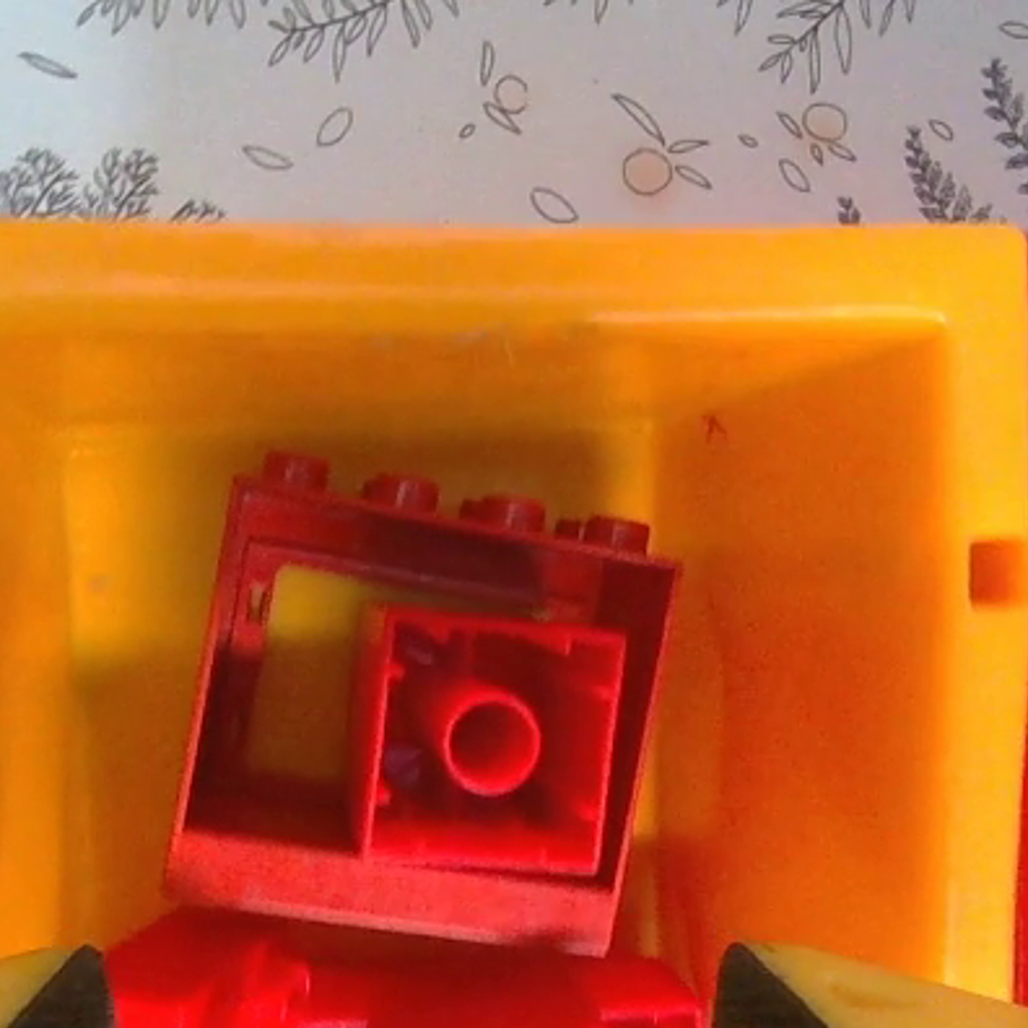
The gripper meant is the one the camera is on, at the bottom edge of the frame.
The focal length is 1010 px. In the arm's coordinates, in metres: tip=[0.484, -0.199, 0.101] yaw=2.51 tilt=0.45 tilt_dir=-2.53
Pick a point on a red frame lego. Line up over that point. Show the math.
Red frame lego: at (390, 891)
Going straight down, the gripper lands at: (358, 868)
Offset right in the image ≈ 0.005 m
Offset up in the image ≈ -0.004 m
Image right, in the arm's axes = (cos(yaw), sin(yaw)) = (cos(2.51), sin(2.51)) = (-0.807, 0.590)
Image up, in the arm's axes = (-sin(yaw), cos(yaw)) = (-0.590, -0.807)
Move = offset right * image right + offset up * image up = 0.005 * (-0.807, 0.590) + (-0.004) * (-0.590, -0.807) = (-0.002, 0.006) m
Target = tip + move = (0.484, -0.199) + (-0.002, 0.006) = (0.482, -0.193) m
Length of the move = sqrt((-0.002)^2 + 0.006^2) = 0.006 m
Lined up to begin with (within 0.02 m)? 0.006 < 0.02, so yes
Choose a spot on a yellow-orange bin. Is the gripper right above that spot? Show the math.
Yellow-orange bin: at (333, 260)
Going straight down, the gripper lands at: (358, 868)
Offset right in the image ≈ -0.006 m
Offset up in the image ≈ 0.067 m
Image right, in the arm's axes = (cos(yaw), sin(yaw)) = (cos(2.51), sin(2.51)) = (-0.807, 0.590)
Image up, in the arm's axes = (-sin(yaw), cos(yaw)) = (-0.590, -0.807)
Move = offset right * image right + offset up * image up = -0.006 * (-0.807, 0.590) + 0.067 * (-0.590, -0.807) = (-0.035, -0.058) m
Target = tip + move = (0.484, -0.199) + (-0.035, -0.058) = (0.449, -0.257) m
Length of the move = sqrt((-0.035)^2 + (-0.058)^2) = 0.068 m
Lined up (within 0.02 m)? 0.068 >= 0.02, so no
